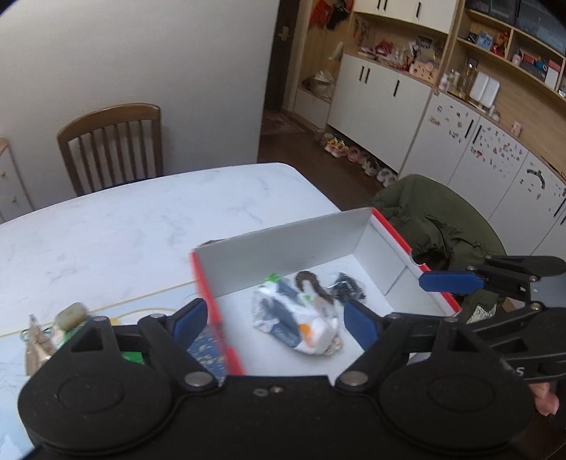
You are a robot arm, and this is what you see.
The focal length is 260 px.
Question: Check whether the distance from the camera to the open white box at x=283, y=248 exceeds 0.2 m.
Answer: Yes.

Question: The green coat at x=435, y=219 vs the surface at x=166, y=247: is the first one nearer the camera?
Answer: No.

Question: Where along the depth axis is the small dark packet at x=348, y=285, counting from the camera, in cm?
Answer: Approximately 37.2 cm.

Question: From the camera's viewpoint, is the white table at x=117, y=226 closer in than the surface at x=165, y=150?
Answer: Yes.

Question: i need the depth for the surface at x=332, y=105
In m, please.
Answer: Approximately 2.311 m.

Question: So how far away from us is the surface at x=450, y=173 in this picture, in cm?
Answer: Approximately 151.8 cm.

